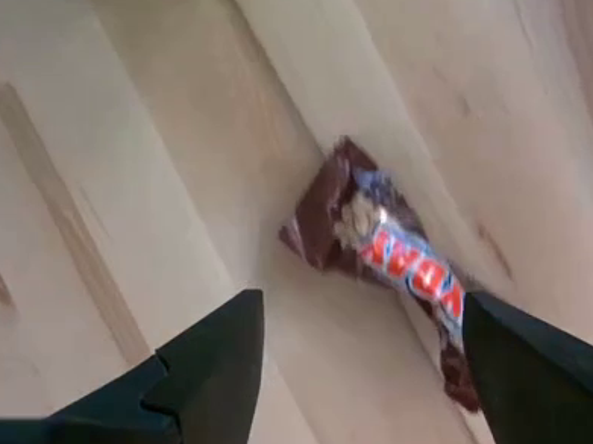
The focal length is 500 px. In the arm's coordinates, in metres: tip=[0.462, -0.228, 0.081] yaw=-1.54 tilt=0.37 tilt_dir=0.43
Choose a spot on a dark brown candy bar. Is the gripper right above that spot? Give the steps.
Dark brown candy bar: at (384, 267)
Where the gripper would land: (387, 288)
Error right in the picture ≈ -0.002 m
Error up in the picture ≈ 0.007 m
Picture right, in the arm's axes = (cos(yaw), sin(yaw)) = (cos(-1.54), sin(-1.54)) = (0.031, -1.000)
Picture up, in the arm's axes = (-sin(yaw), cos(yaw)) = (1.000, 0.031)
Move = error right × picture right + error up × picture up = -0.002 × (0.031, -1.000) + 0.007 × (1.000, 0.031) = (0.007, 0.002) m
Target = tip + move = (0.462, -0.228) + (0.007, 0.002) = (0.469, -0.226) m
Length of the move = √(0.007² + 0.002²) = 0.007 m
Lined up (within 0.02 m)? 0.007 < 0.02, so yes
